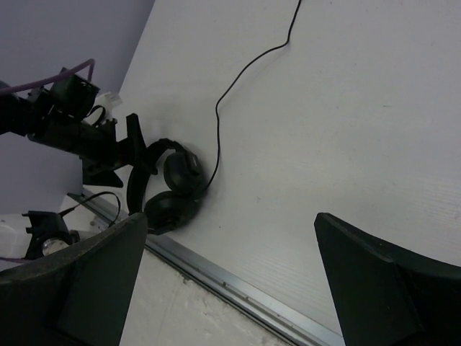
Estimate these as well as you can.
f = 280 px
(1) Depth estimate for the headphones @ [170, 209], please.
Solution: 44.6 cm.
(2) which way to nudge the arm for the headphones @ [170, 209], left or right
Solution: Left.
